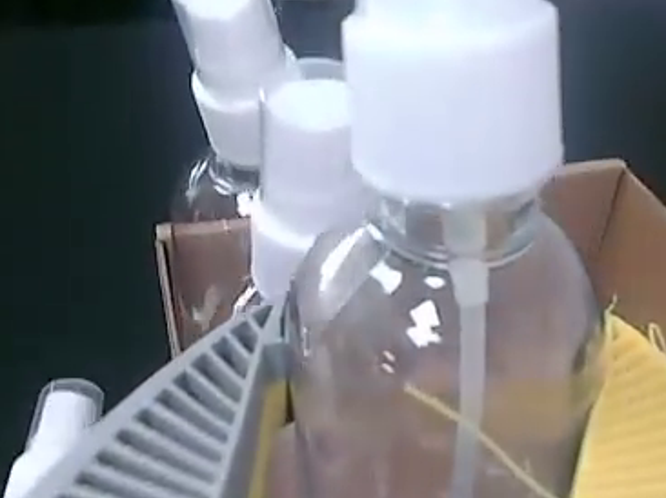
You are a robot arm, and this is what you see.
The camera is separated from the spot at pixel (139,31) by 431 mm.
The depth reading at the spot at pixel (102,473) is 94 mm.
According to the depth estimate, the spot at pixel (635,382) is 107 mm from the camera.
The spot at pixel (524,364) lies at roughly 97 mm from the camera.
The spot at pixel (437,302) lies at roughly 95 mm from the camera.
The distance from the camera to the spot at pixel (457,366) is 97 mm.
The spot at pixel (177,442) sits 101 mm from the camera.
